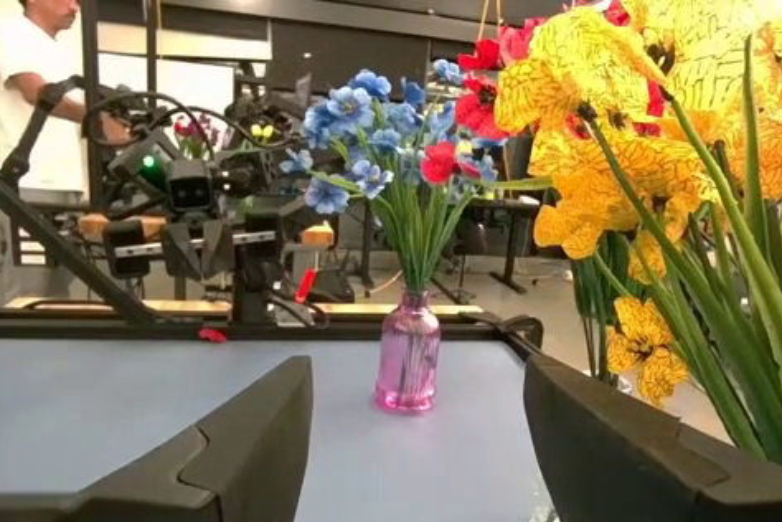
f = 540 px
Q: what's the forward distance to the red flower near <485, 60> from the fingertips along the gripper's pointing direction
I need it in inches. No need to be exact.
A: Approximately 7 inches.
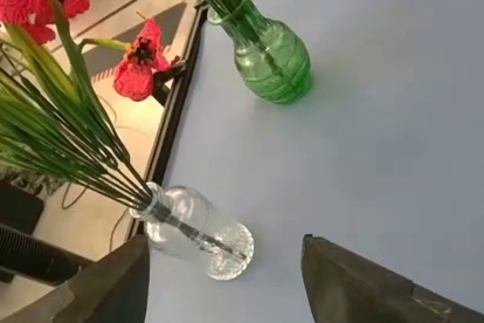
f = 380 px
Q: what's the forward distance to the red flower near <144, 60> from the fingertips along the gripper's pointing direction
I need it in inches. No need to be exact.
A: Approximately 2 inches.
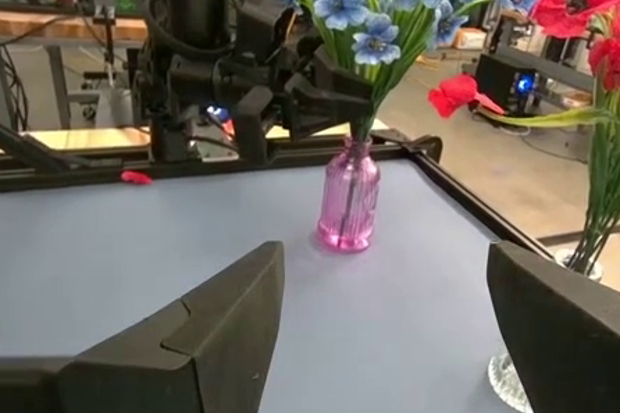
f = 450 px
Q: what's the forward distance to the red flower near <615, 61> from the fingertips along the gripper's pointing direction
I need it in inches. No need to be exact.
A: Approximately 4 inches.
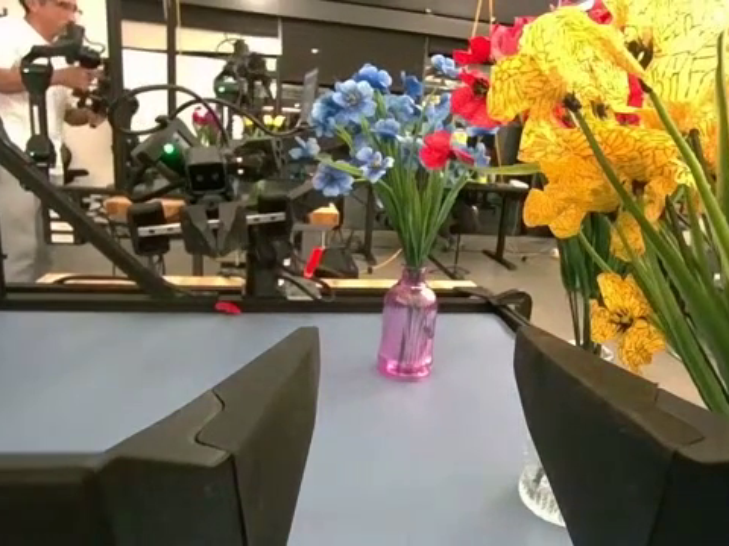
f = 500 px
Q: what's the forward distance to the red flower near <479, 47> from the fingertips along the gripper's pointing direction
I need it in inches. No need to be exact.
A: Approximately 8 inches.
